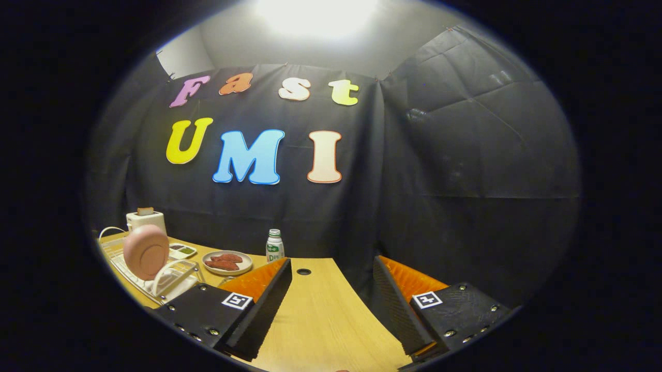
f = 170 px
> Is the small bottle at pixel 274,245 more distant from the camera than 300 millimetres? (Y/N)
Y
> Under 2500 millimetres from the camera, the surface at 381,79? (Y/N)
Y
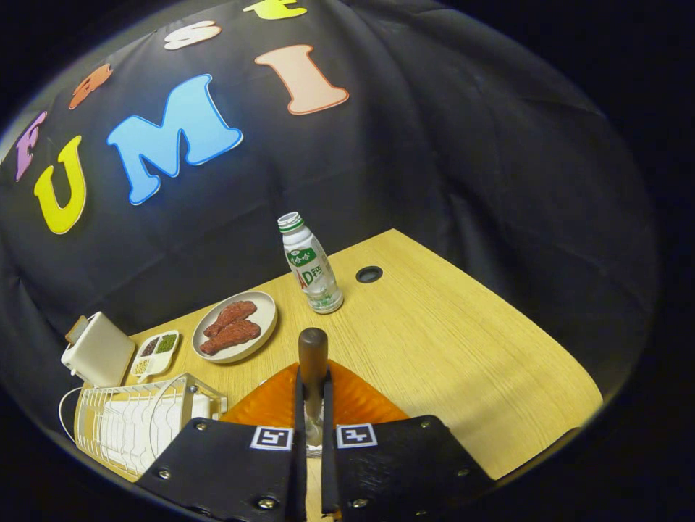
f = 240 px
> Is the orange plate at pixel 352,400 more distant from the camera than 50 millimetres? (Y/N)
Y
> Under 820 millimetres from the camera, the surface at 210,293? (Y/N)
Y
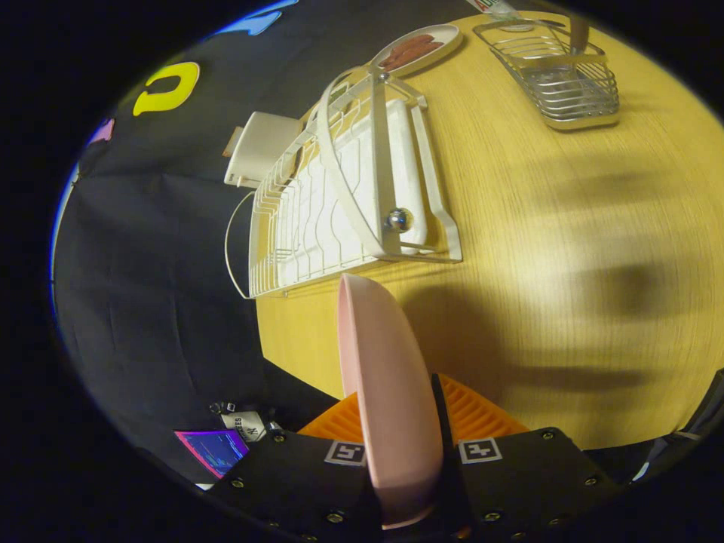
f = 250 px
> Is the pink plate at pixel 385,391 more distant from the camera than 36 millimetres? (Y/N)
Y
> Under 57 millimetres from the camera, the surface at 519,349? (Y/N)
N
